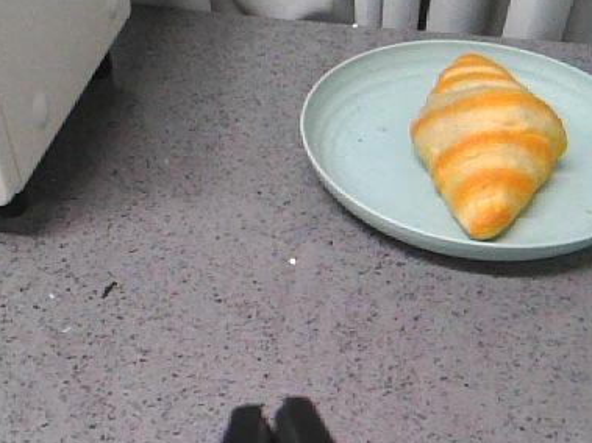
Find the depth of the bread @ (489, 141).
A: 101.4 centimeters B: 41.3 centimeters C: 64.7 centimeters
Answer: B
Say whether point (463, 340) is located less than 20 centimeters from the camera that shot this.
A: Yes B: No
Answer: B
Find the distance between point (8, 362) and the camera.
A: 64.3 centimeters B: 34.3 centimeters
Answer: B
So how far away from us is the pale green plate @ (364, 144) in this picture?
A: 47.4 centimeters B: 25.2 centimeters
Answer: A
